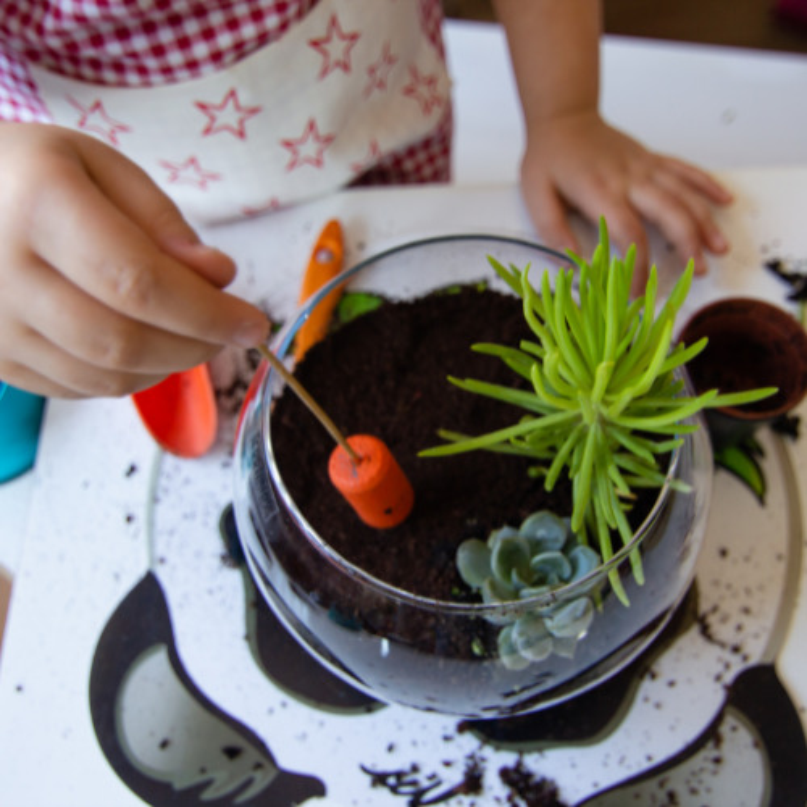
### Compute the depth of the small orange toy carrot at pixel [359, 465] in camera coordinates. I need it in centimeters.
Approx. 47.5 cm.

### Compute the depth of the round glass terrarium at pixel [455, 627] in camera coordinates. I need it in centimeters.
Approx. 47.0 cm.

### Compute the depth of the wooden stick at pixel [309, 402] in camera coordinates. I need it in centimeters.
Approx. 45.7 cm.

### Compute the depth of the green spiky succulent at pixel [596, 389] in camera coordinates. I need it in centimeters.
Approx. 43.7 cm.

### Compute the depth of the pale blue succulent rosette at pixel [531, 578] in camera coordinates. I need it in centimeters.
Approx. 47.8 cm.

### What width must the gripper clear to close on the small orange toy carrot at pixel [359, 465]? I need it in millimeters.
Approx. 26 mm.

